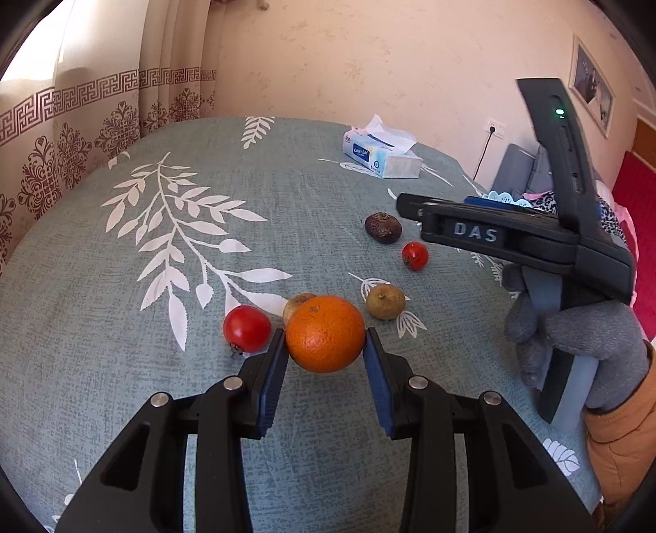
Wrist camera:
The nearer to the camera, of the small tomato at pixel (414, 256) and the big red tomato at pixel (247, 329), is the big red tomato.
From the viewpoint of this photo, the dark wrinkled fruit is 10 inches away.
The Euclidean distance from the small tomato at pixel (414, 256) to the big red tomato at pixel (247, 329) measures 6 inches.
